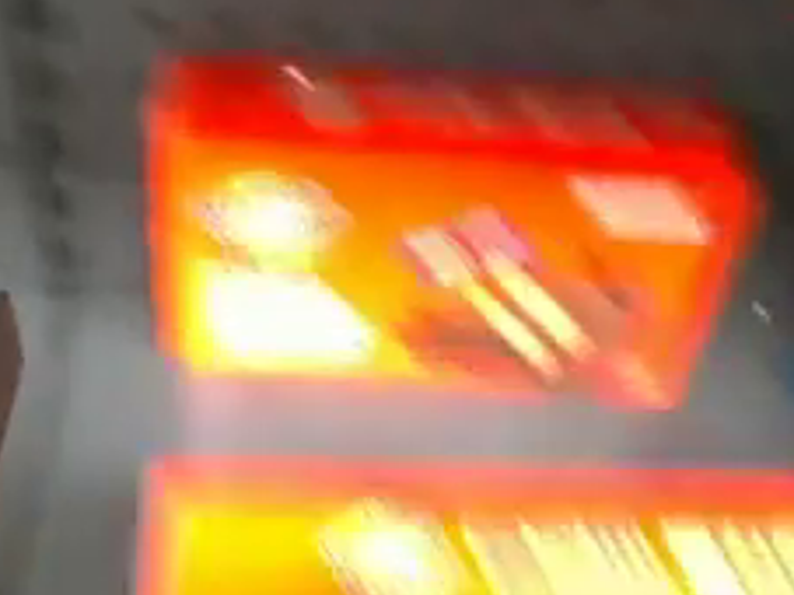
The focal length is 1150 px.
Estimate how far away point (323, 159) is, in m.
0.351
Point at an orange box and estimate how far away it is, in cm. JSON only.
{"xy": [463, 232], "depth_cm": 37.1}
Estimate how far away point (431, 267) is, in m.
0.380
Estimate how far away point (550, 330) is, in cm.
40.1
